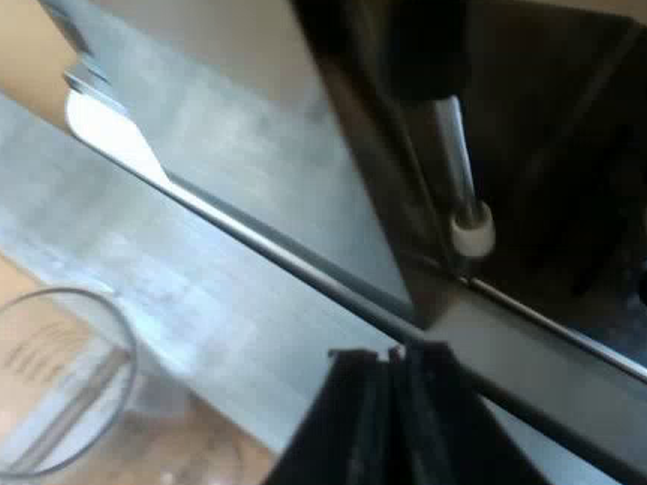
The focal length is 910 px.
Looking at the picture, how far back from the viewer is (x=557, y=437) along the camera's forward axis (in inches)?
10.46

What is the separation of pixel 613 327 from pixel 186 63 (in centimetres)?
14.5

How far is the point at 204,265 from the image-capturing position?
12.47 inches

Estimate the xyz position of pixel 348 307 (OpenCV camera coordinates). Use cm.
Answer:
(0.8, 2.1, 29.9)

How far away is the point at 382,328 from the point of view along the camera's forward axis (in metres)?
0.292

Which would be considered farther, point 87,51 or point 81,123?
point 81,123

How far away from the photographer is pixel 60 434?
26.5 centimetres

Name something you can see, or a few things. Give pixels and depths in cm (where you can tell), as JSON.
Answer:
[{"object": "espresso machine", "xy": [232, 77], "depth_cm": 22.0}, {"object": "steam wand", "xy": [460, 174], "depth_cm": 23.3}, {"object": "measuring glass", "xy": [38, 398]}, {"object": "drip tray", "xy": [622, 286], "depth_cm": 27.3}]

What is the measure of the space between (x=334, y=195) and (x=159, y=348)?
9.9 cm

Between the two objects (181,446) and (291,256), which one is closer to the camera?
(181,446)

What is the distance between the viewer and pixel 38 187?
1.142 feet

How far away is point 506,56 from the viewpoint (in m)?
0.243

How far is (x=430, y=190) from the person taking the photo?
0.803 ft

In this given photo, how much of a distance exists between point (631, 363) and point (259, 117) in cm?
12.9

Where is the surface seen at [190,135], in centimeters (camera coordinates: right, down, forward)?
(-4.0, -3.3, 27.9)

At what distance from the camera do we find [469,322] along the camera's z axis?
28.2 cm

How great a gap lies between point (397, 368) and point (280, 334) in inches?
7.54

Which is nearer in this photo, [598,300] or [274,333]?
[598,300]
